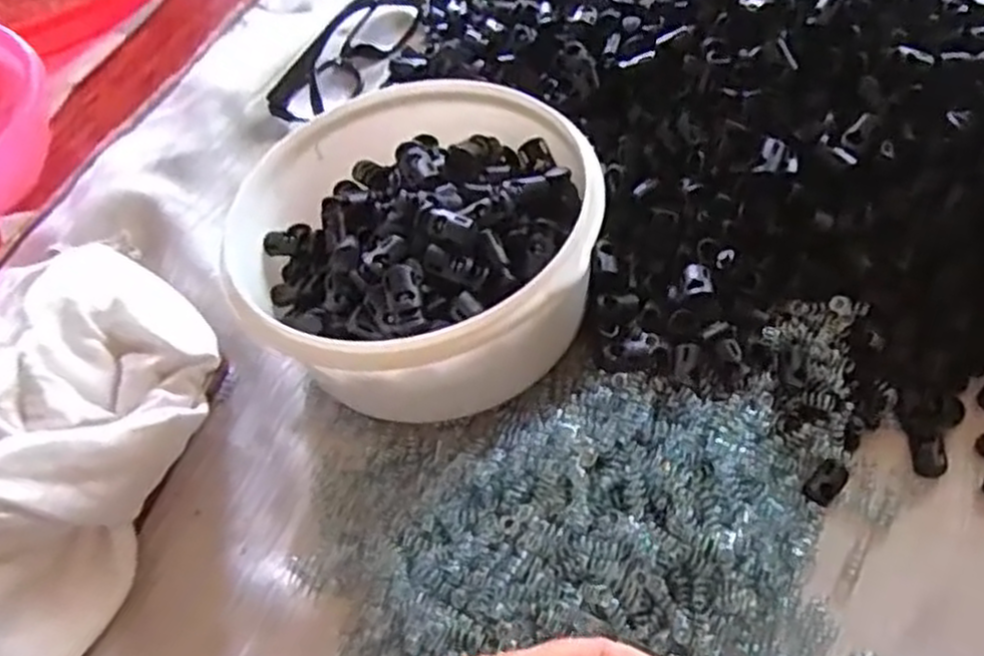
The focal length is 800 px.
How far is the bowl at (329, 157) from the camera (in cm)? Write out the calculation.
Endpoints: (221, 236), (599, 236)
Real size ≈ 17.7 cm
Size in the image = 599 - 221 = 378 px
Distance from the camera = focal length × real size / size in the image = 800 × 17.7 / 378 = 37.5 cm
